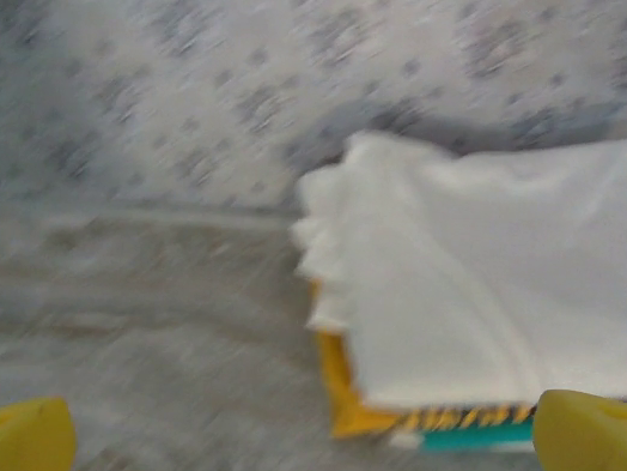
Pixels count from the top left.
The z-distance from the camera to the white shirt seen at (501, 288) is 27.0cm.
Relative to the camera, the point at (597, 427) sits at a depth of 7.7cm.
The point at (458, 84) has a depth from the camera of 37.0cm.
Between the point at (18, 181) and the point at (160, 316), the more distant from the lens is the point at (18, 181).
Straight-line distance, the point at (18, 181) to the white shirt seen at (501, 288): 43.5cm.
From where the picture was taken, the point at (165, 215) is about 43.5cm away.
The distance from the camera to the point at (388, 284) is 27.8cm.
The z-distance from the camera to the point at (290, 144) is 41.0cm.
